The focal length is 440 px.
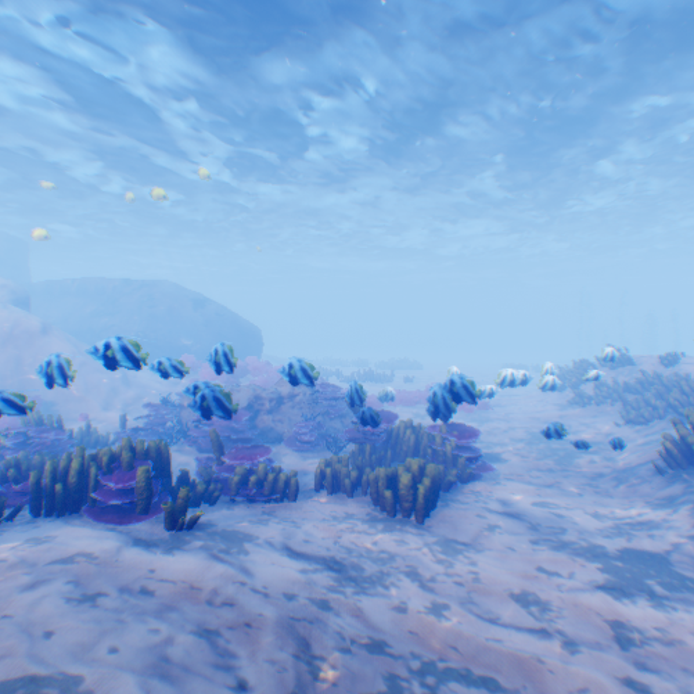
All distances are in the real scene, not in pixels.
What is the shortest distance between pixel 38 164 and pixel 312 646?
2995 cm

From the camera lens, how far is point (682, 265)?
64.4m

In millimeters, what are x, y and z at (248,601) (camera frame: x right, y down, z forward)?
(-864, 2205, 3868)

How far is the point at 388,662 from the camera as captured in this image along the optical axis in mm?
3606

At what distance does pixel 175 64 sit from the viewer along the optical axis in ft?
50.6

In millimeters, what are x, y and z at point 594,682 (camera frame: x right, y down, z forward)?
(2045, 2777, 3880)

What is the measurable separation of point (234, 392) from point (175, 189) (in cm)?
2163

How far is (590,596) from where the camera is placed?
17.0 ft

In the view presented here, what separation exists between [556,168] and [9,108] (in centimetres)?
2809

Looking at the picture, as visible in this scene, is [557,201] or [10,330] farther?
[557,201]

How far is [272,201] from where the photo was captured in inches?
1258

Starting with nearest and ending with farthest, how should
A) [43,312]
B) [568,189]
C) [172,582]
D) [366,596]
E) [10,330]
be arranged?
[172,582] < [366,596] < [10,330] < [43,312] < [568,189]

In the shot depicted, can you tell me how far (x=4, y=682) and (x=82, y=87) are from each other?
68.1 ft

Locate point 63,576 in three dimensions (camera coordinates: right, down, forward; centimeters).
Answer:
(-240, 194, 367)

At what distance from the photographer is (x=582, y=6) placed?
43.7 ft

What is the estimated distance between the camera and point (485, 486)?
876 cm

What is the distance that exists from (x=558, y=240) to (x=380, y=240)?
727 inches

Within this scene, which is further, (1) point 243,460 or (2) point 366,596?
(1) point 243,460

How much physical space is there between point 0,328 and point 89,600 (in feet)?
53.4

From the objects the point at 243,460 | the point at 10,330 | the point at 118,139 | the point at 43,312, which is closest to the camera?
the point at 243,460

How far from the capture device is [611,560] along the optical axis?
19.7 ft

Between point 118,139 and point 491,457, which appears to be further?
point 118,139

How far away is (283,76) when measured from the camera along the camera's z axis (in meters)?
16.4
